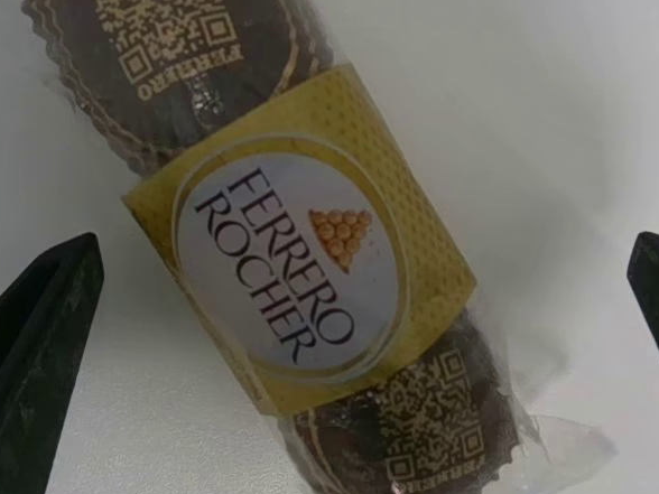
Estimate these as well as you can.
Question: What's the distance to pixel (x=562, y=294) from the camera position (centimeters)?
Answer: Approx. 15.1 cm.

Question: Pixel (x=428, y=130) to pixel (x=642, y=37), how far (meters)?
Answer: Approx. 0.049 m.

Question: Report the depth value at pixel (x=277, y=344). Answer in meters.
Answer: Approx. 0.110 m.

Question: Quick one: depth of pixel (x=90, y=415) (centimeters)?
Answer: Approx. 13.7 cm.

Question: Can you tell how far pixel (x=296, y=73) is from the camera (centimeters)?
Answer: Approx. 10.8 cm.

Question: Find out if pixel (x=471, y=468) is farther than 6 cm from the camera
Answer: Yes.

